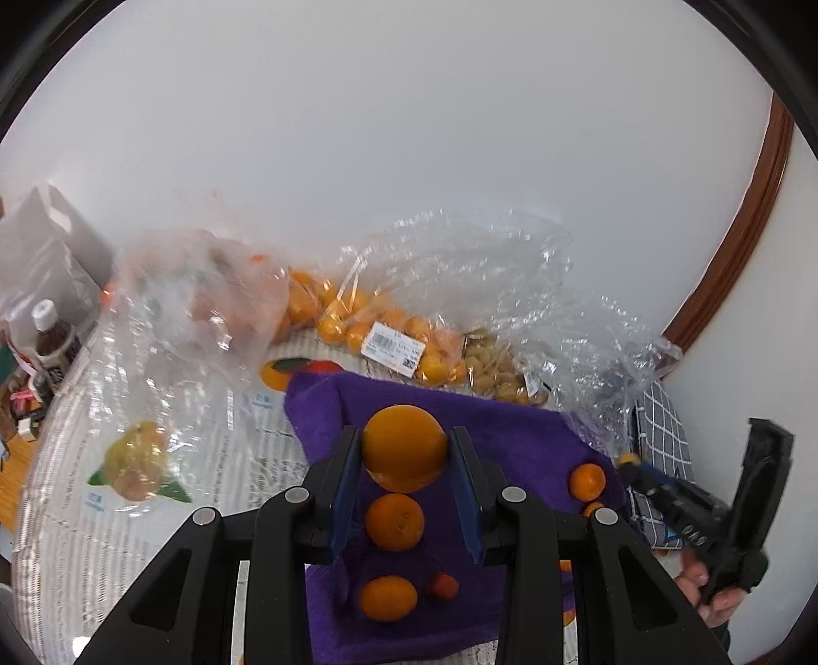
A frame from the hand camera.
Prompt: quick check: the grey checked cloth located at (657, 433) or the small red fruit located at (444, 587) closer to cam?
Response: the small red fruit

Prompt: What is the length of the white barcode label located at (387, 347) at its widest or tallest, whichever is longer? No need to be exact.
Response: 6 centimetres

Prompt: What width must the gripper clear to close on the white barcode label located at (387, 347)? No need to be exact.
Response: 4 centimetres

